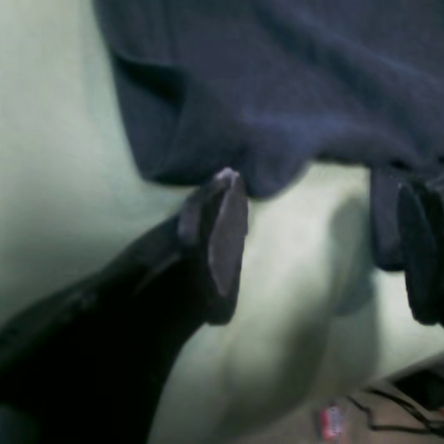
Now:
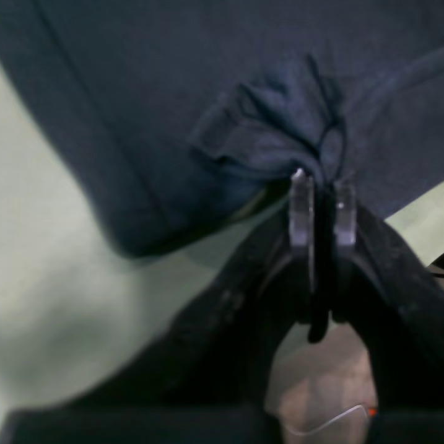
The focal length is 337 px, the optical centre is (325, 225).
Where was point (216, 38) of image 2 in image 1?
out of view
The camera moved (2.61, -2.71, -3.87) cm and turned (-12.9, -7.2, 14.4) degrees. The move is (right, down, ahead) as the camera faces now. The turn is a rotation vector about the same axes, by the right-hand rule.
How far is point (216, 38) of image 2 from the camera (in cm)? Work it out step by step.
Match in image 1: out of view, so can't triangulate
Depth ~ 13.5 cm
